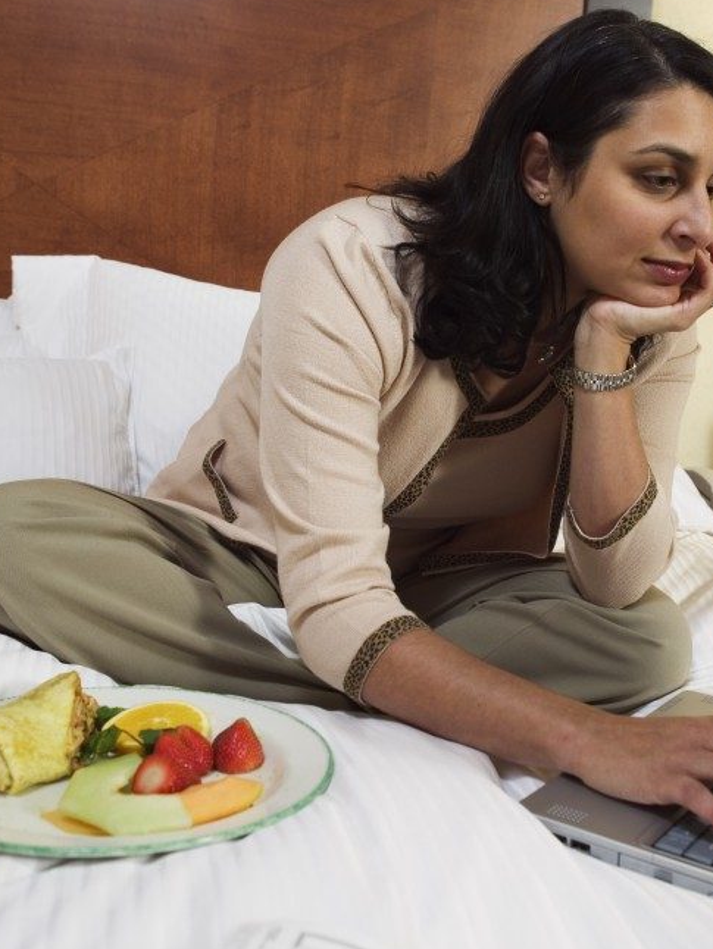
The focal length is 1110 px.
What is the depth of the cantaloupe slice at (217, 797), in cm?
76.8
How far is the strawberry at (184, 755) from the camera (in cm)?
81.1
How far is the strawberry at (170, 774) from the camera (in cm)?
77.3
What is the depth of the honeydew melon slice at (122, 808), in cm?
74.2
